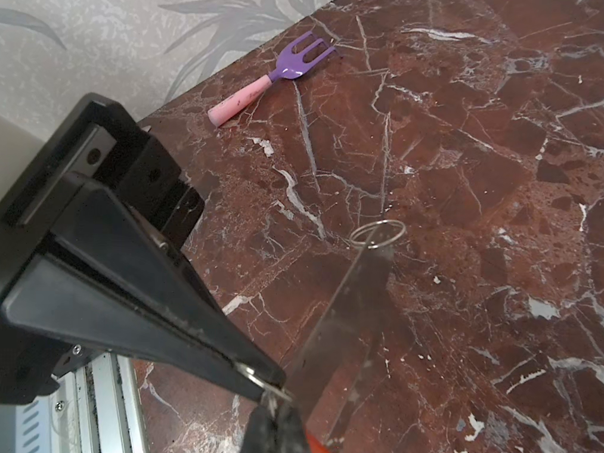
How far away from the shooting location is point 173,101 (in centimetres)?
64.9

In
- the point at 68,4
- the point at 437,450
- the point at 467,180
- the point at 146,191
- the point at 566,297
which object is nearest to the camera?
the point at 146,191

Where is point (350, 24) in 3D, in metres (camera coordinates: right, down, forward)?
(0.074, -0.300, 0.624)

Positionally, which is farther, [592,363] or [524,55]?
[524,55]

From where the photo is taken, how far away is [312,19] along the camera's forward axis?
2.178 feet

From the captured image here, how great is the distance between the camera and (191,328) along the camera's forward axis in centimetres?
11.8

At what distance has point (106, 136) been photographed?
14.3cm

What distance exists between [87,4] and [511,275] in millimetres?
645

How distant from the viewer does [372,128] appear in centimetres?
49.1

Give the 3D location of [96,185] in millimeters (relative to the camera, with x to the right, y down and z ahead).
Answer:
(-66, -12, 123)

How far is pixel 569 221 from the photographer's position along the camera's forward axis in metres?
0.370

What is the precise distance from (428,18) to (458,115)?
7.74 inches

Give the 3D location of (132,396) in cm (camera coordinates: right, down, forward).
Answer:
(-16.5, 15.2, 38.9)

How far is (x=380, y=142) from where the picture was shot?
47.5 cm

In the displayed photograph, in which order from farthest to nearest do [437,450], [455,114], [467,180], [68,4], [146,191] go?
[68,4], [455,114], [467,180], [437,450], [146,191]

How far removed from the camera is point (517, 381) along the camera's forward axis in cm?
31.8

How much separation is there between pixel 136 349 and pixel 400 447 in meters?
0.260

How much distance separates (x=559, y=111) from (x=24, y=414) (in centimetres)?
62.3

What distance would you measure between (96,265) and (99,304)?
0.43 inches

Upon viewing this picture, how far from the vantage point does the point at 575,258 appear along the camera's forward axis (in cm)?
35.3

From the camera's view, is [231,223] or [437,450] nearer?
[437,450]

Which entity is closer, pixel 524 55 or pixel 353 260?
pixel 353 260

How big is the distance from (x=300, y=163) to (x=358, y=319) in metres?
0.200
